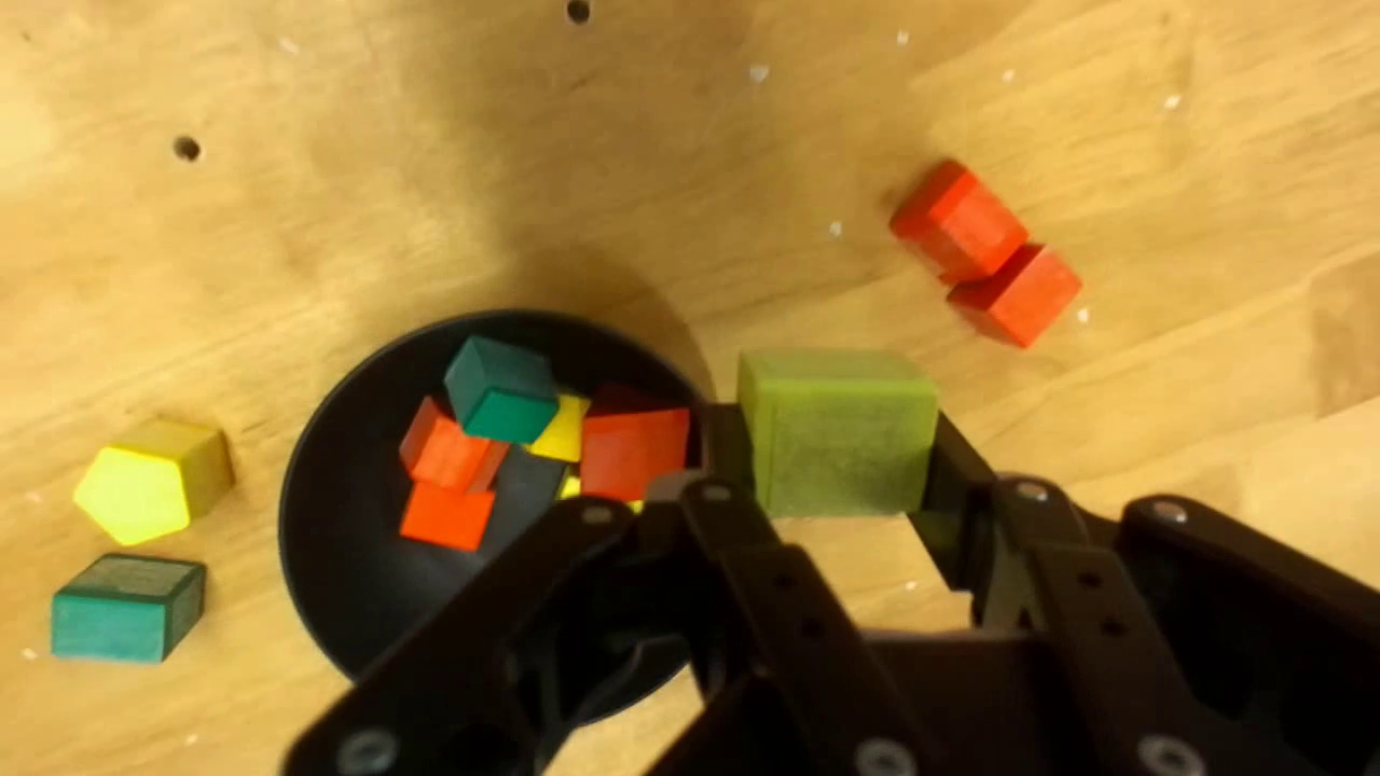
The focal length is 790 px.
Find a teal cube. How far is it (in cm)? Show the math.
Location: (501, 391)
Edge pixels: (444, 377), (558, 406)
Apparent size = √((558 − 444)² + (406 − 377)²) = 118 px
Real size ≈ 4.5 cm
Distance = focal length × real size / apparent size = 790 × 4.5 / 118 = 30.1 cm
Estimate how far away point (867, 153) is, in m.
0.34
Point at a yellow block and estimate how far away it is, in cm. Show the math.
Location: (157, 480)
Edge pixels: (124, 433), (190, 522)
Apparent size = √((190 − 124)² + (522 − 433)²) = 111 px
Real size ≈ 4.1 cm
Distance = focal length × real size / apparent size = 790 × 4.1 / 111 = 29.2 cm
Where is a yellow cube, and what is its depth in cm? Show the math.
Location: (557, 428)
Edge pixels: (551, 458), (566, 393)
Apparent size = √((566 − 551)² + (458 − 393)²) = 67 px
Real size ≈ 2.8 cm
Distance = focal length × real size / apparent size = 790 × 2.8 / 67 = 33.0 cm
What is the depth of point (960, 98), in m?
0.34
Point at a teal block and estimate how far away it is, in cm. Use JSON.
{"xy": [130, 610], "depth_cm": 30.8}
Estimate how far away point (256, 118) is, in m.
0.30
